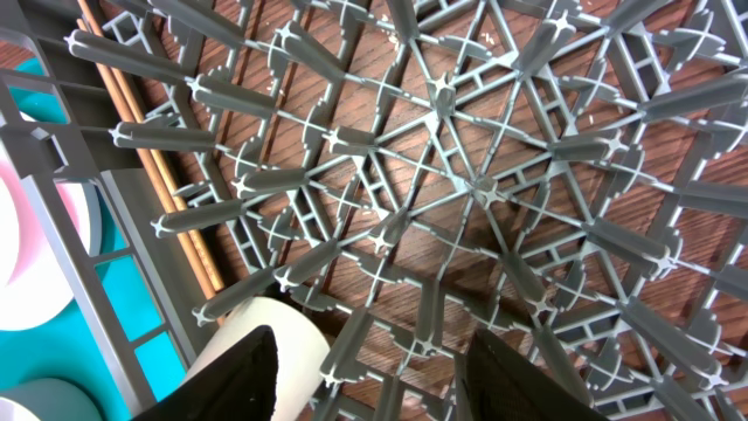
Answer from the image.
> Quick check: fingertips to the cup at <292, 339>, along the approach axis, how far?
I'd say 9.8 centimetres.
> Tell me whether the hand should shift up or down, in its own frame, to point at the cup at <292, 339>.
Shift down.
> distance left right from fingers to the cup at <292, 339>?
Roughly 4.6 centimetres left.
